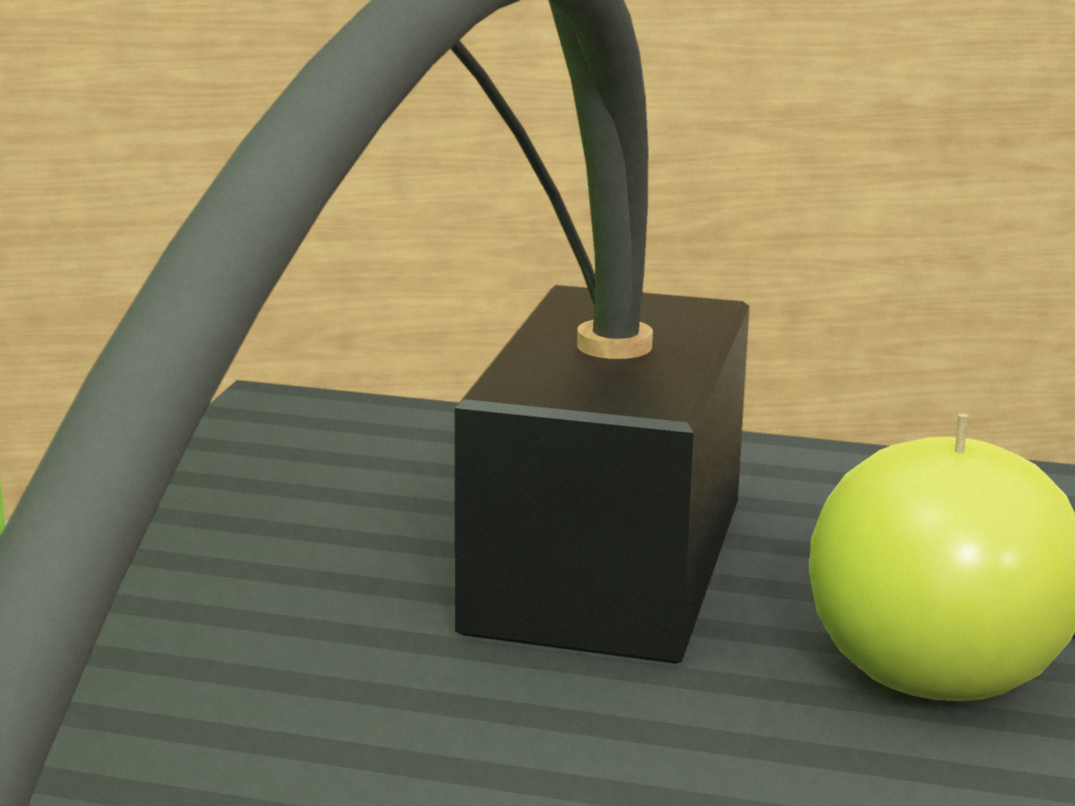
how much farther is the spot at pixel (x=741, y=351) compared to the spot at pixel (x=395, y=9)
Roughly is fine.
0.29 metres
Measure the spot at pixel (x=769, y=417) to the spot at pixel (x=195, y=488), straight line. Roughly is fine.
2.10 metres
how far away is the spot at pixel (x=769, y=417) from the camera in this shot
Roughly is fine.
2.64 metres
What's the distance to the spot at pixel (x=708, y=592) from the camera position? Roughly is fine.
0.53 metres
